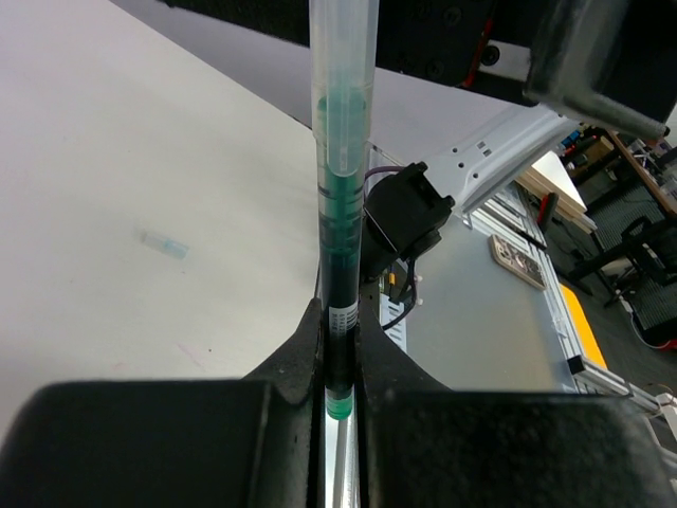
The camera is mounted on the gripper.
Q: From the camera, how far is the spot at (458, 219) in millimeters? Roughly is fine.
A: 801 mm
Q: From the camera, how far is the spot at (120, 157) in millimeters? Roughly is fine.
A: 415 mm
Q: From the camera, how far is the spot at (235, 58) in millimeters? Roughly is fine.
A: 643 mm
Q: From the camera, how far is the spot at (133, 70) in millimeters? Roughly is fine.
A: 498 mm
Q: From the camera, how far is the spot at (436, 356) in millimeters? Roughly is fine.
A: 532 mm
